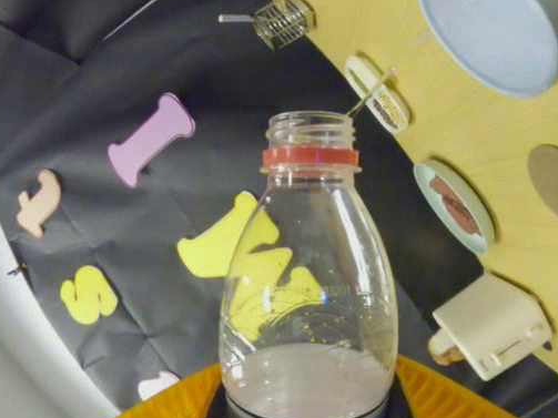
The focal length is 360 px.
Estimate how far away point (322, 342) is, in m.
0.096
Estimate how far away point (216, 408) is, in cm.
10.3
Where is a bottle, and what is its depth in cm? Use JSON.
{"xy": [310, 293], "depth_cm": 9.7}
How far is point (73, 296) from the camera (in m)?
1.053
